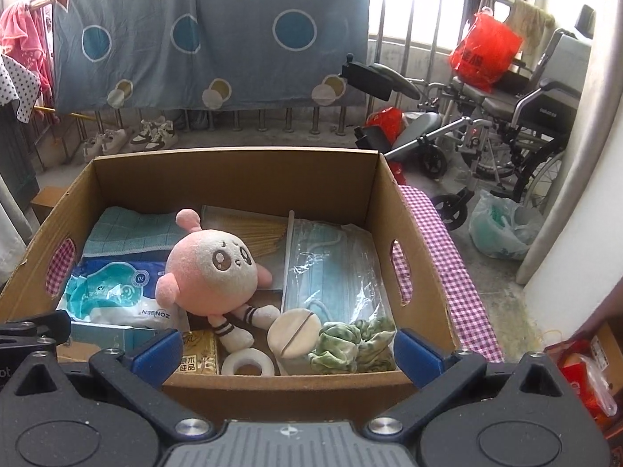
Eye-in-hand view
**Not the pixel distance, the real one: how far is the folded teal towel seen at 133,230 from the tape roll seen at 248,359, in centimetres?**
21.8

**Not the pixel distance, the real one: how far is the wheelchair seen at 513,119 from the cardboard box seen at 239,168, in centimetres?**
95.1

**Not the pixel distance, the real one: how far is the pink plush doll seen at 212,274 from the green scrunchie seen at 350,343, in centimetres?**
13.1

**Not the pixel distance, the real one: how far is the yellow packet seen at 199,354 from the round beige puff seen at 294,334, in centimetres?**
8.8

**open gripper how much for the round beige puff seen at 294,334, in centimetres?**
5.3

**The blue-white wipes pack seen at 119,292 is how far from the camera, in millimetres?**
308

